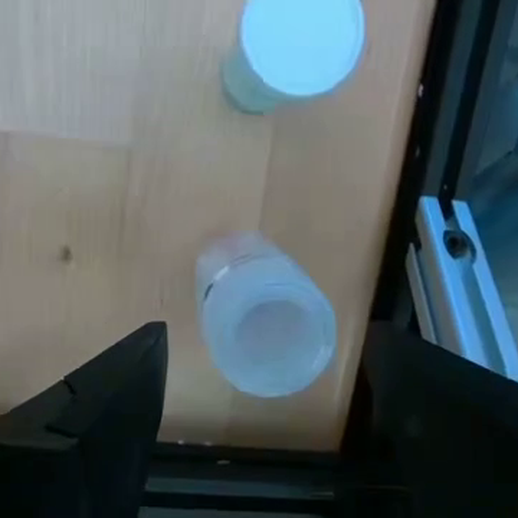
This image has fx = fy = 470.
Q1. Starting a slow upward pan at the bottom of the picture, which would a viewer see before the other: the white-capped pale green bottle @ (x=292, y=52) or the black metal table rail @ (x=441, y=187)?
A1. the black metal table rail

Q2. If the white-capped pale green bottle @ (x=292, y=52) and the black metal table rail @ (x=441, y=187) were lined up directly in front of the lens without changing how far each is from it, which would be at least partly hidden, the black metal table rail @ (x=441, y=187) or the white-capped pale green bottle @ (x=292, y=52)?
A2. the black metal table rail

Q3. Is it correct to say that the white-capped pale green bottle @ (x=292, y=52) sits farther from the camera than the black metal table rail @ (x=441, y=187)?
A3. no

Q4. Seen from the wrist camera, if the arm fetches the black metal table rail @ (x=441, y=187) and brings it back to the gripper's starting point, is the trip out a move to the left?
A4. no

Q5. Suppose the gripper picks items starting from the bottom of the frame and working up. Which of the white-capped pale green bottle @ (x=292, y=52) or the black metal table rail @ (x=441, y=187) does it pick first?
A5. the black metal table rail

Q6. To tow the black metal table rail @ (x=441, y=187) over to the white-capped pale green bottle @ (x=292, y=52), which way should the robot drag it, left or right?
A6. left

